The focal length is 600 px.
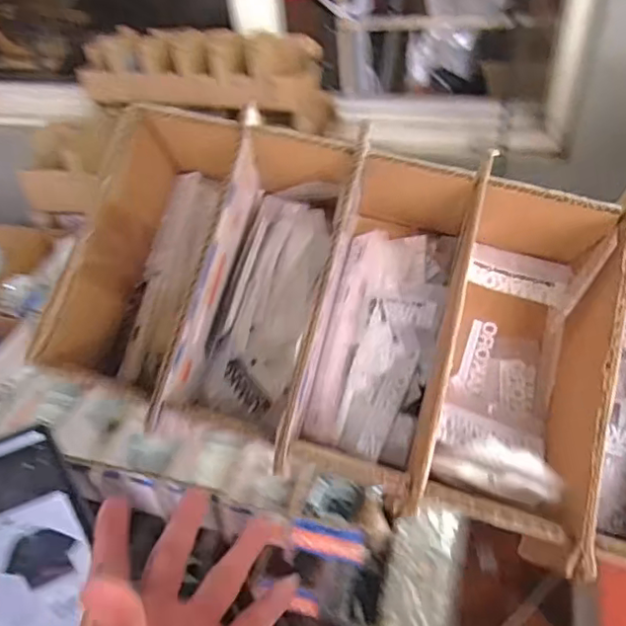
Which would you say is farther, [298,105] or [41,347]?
[298,105]

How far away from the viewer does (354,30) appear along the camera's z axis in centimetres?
92.4

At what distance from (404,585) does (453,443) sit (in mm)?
426

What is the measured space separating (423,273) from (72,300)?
0.636ft

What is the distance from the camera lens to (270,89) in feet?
2.51

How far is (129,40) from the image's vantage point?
2.717 feet

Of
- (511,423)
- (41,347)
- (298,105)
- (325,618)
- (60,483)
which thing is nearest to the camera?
(41,347)

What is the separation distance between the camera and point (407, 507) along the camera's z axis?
26.5 cm

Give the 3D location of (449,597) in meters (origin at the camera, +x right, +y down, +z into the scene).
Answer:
(0.150, 0.313, 0.655)

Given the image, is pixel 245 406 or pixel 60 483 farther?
pixel 60 483

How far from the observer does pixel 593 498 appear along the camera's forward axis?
0.833 ft

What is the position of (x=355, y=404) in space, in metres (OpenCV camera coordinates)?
(0.024, 0.050, 0.330)

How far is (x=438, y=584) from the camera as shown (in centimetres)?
66.3

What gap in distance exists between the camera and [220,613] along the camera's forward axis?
1.072 feet

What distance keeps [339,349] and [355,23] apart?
2.466 ft

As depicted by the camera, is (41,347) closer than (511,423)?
Yes

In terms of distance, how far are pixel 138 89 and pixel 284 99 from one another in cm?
22.5

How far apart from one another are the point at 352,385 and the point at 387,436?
0.110 ft

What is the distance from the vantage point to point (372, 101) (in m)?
0.98

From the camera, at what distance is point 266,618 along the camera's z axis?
33.7 centimetres

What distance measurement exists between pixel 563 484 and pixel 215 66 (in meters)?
0.69

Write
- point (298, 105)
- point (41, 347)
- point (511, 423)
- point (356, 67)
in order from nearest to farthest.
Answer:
point (41, 347) < point (511, 423) < point (298, 105) < point (356, 67)

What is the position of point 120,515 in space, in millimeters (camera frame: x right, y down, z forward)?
(-113, 119, 350)
